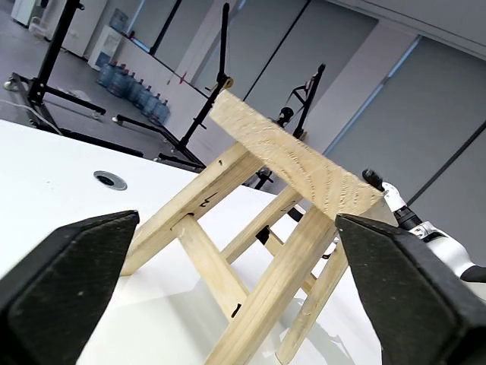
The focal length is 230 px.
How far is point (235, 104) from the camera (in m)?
0.204
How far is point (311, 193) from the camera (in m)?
0.159
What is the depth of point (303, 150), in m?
0.167
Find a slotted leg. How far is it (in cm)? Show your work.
Location: (267, 302)
Opposite edges: (258, 284), (287, 304)
Apparent span = √((287 − 258)² + (304 − 284)²) = 35 px
Physical span ≈ 2.6 cm
Distance = focal length × physical span / apparent span = 230 × 2.6 / 35 = 17.1 cm
